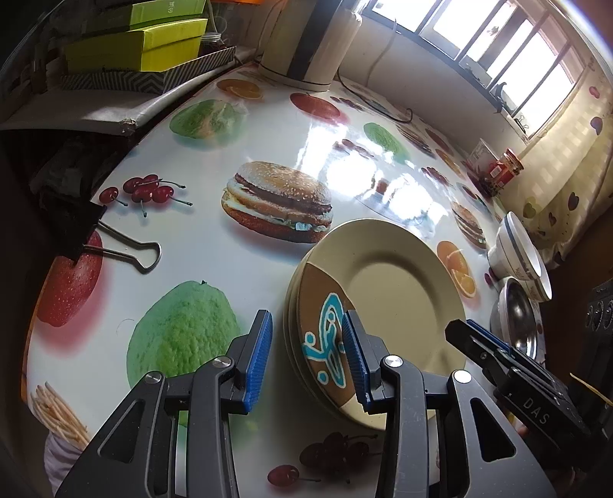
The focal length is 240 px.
Input: Is the binder clip seen at <126, 245> nearer to the camera than the spot at <431, 190>, or the other way round? Answer in a sentence.
Output: The binder clip seen at <126, 245> is closer to the camera.
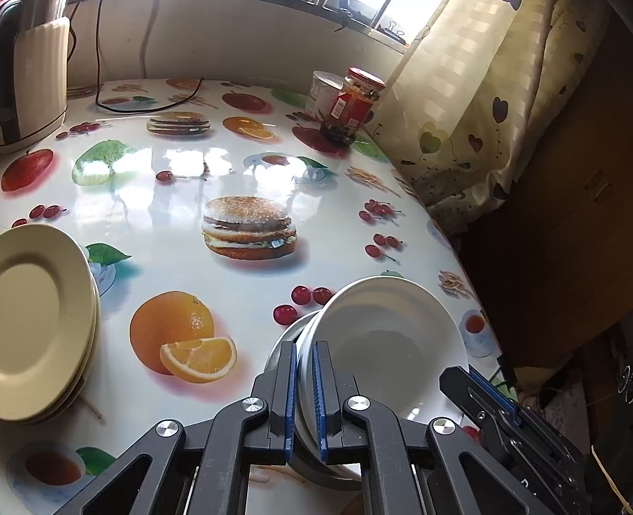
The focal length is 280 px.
Input: Is the spot at <350, 117> nearer to the camera than the white bowl seen at <386, 338>, or the other way round? Answer in a sentence.
Output: The white bowl seen at <386, 338> is closer to the camera.
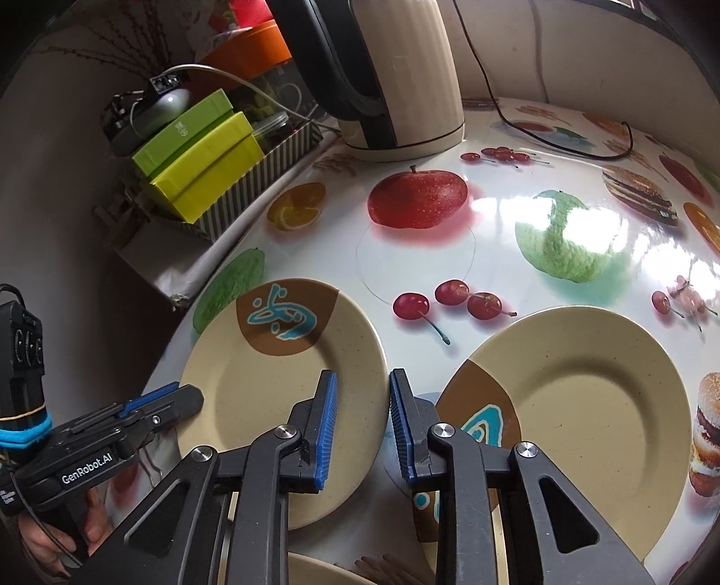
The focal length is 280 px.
Input: Is the cream electric kettle seen at <396, 77> nearer to the camera than the spot at <482, 352>, or the other way round? Answer in a sentence.
Output: The spot at <482, 352> is closer to the camera.
